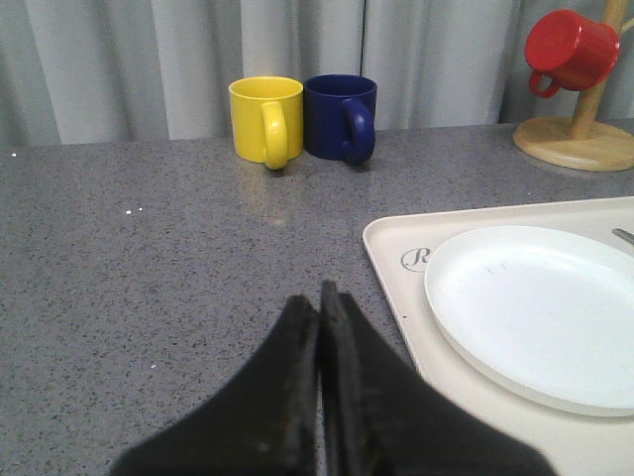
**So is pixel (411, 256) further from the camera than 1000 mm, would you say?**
Nope.

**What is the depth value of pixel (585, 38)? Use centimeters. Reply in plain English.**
Seen from the camera, pixel (585, 38) lies at a depth of 49.3 cm.

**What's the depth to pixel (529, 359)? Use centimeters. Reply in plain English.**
From the viewpoint of this photo, pixel (529, 359) is 32.4 cm away.

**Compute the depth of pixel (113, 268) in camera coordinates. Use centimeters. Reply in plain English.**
From the lens, pixel (113, 268) is about 40.9 cm away.

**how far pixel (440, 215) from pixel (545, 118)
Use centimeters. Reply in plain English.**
The distance from pixel (440, 215) to pixel (545, 118) is 31.9 cm.

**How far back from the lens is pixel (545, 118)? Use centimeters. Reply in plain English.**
Pixel (545, 118) lies at roughly 67.4 cm from the camera.

